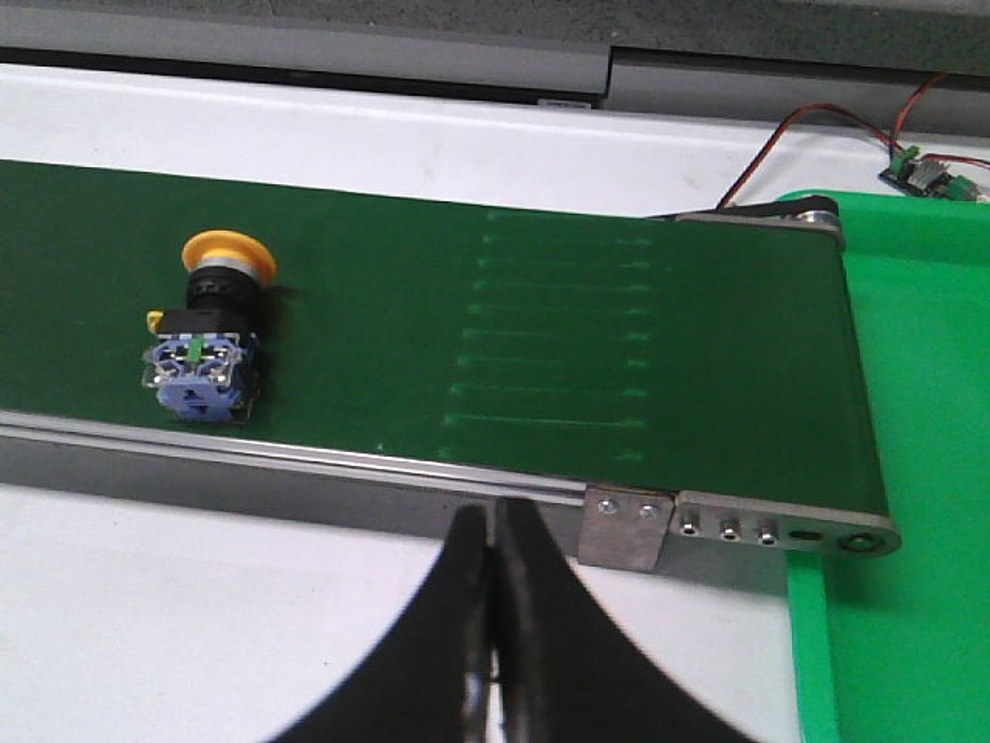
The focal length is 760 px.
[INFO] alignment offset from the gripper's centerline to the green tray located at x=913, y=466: 0.19 m right, then 0.11 m down
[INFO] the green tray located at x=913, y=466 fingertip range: 0.31 m
